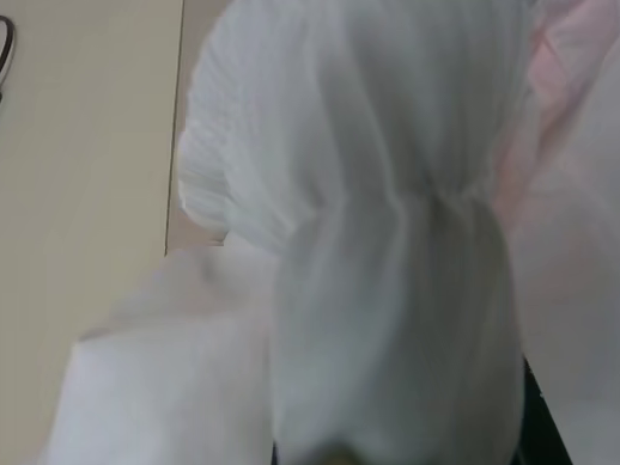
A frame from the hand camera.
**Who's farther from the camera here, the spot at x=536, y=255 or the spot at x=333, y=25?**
The spot at x=536, y=255 lies farther out.

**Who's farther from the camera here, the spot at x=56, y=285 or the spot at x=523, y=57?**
The spot at x=56, y=285 lies farther out.

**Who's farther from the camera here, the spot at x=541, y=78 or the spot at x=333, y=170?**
The spot at x=541, y=78 lies farther out.

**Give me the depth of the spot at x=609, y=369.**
The camera is 15.1 cm from the spot at x=609, y=369.

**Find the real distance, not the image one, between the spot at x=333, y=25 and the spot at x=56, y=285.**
It's about 30.9 cm.

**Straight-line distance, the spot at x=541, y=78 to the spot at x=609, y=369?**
It comes to 9.9 cm.

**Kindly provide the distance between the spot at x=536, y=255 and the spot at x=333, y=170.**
Close to 11.1 cm.

